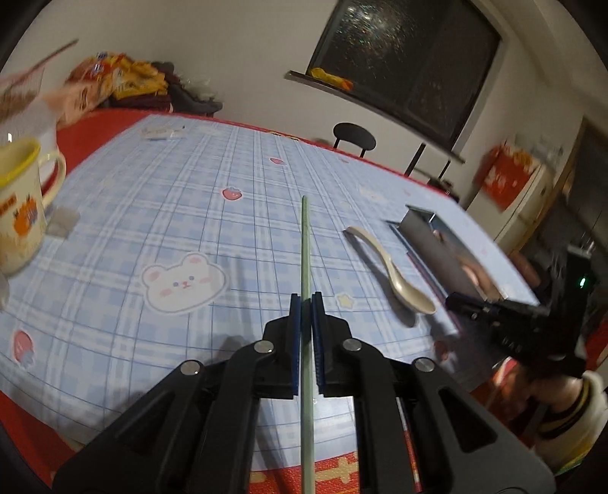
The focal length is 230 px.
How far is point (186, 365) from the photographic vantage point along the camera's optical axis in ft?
0.21

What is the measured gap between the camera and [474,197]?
1.75 meters

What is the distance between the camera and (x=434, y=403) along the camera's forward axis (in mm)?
47

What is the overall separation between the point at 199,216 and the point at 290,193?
0.14 meters

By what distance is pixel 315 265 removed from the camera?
0.739ft

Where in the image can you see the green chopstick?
(305, 243)

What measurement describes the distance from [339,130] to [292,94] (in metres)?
0.33

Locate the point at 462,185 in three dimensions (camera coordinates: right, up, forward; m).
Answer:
(1.465, 0.543, 1.759)

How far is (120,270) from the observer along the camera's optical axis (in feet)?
0.45

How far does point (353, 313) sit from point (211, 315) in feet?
0.38

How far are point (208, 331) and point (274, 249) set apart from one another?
105 mm

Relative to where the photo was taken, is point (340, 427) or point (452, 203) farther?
point (452, 203)

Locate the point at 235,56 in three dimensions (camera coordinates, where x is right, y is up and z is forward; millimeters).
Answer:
(-349, 958, 873)

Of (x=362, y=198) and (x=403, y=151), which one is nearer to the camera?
(x=362, y=198)

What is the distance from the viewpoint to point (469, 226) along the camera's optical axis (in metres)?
0.61

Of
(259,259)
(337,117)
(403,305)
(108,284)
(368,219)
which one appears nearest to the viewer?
(108,284)

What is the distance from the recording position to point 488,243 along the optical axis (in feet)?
1.91

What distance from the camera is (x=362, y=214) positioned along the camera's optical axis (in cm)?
35.2
